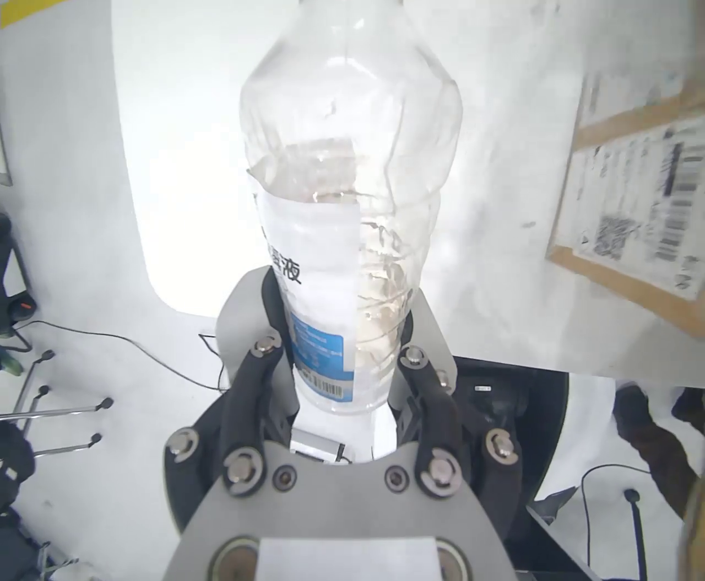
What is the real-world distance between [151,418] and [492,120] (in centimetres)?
186.6

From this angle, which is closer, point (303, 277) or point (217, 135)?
point (303, 277)

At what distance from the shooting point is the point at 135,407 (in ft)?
4.551

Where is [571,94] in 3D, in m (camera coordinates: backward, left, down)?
(-0.195, -0.186, -0.161)

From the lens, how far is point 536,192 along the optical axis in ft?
0.741

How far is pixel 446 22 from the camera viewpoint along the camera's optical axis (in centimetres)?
19.7

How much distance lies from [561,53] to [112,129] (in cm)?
130.6

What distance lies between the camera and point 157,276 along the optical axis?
13.34 inches

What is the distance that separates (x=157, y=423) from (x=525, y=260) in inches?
71.81

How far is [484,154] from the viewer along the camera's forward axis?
0.225 metres

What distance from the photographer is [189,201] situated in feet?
0.966

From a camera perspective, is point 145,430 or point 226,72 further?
point 145,430

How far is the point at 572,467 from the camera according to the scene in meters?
0.637

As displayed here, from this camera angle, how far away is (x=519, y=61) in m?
0.196

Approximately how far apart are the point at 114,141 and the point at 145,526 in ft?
8.267

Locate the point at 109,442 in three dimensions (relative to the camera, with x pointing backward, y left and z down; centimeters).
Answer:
(-156.3, 149.0, 95.4)

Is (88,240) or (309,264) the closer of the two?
(309,264)
